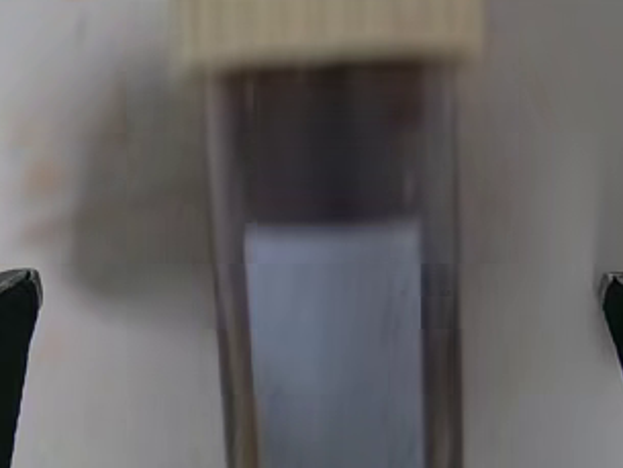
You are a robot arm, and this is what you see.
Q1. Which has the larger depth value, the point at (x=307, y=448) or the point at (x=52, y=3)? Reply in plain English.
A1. The point at (x=52, y=3), it's more distant.

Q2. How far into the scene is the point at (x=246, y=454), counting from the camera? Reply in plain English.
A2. 3.6 in, roughly.

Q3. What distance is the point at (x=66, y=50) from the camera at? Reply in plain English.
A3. I'd say 4.3 in.

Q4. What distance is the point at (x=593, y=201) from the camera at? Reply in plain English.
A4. Maybe 4.1 in.

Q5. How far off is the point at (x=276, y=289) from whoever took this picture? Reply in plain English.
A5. It's roughly 3.3 in from the lens.

